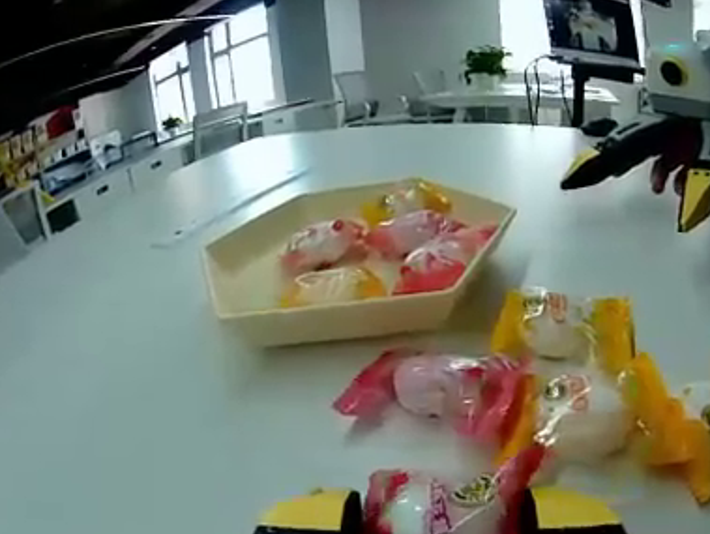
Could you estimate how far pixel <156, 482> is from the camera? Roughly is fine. Around 5 in.
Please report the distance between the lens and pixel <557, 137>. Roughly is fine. Around 26 in.
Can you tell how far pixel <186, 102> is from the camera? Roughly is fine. Around 220 in.
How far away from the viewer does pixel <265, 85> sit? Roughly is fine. Around 196 in.
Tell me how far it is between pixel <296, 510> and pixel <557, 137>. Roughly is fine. Around 30 in.
